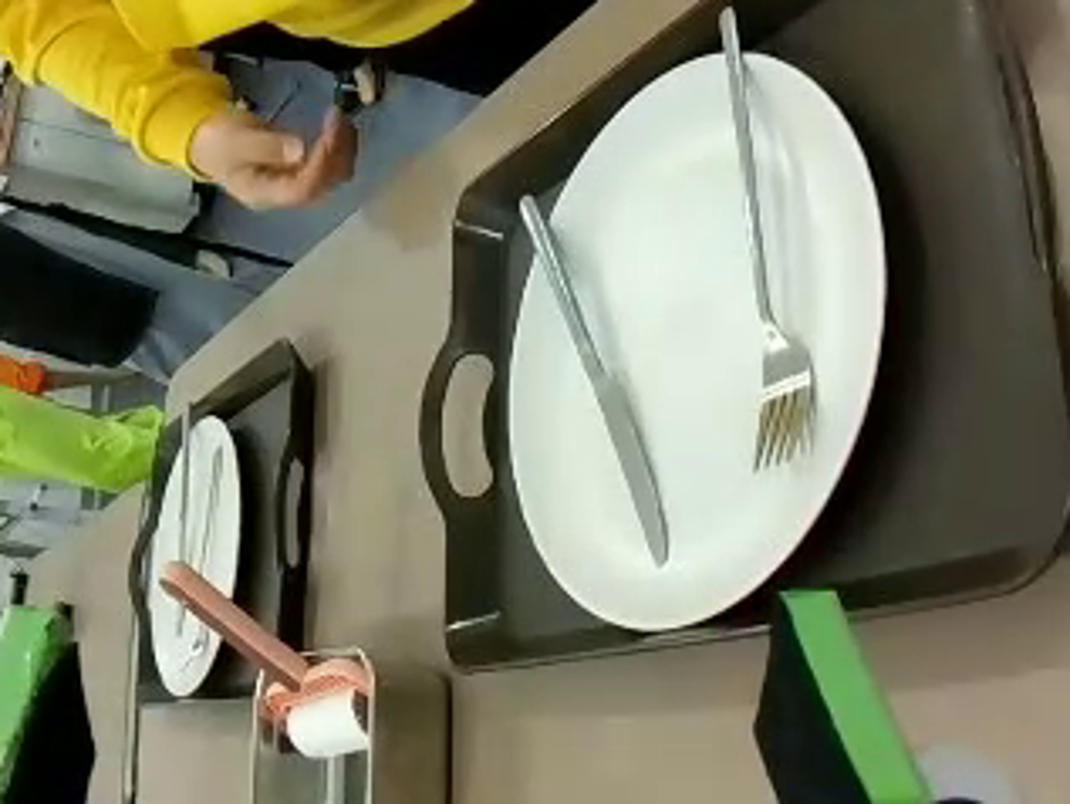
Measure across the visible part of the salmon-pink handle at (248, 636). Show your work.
True span: about 10.7 cm
Edge pixels: (165, 570), (302, 680)
Span in the image = sqrt((302 - 165)^2 + (680 - 570)^2) = 176 px
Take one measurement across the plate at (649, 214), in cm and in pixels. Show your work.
True span: about 25.5 cm
Edge pixels: (617, 624), (777, 62)
Span in the image = sqrt((777 - 617)^2 + (624 - 62)^2) = 584 px
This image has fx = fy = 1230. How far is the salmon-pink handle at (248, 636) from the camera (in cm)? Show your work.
Distance from the camera = focal length * true span / span in the image = 1230 * 10.7 / 176 = 74.8 cm
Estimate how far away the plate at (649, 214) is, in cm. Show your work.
Distance from the camera = focal length * true span / span in the image = 1230 * 25.5 / 584 = 53.7 cm
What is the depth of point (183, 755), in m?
1.074
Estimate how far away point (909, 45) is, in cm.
46.4
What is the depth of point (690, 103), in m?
0.563
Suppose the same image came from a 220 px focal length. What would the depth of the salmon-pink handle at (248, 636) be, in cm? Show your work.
Distance from the camera = focal length * true span / span in the image = 220 * 10.7 / 176 = 13.4 cm
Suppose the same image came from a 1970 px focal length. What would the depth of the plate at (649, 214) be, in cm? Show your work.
Distance from the camera = focal length * true span / span in the image = 1970 * 25.5 / 584 = 86.0 cm
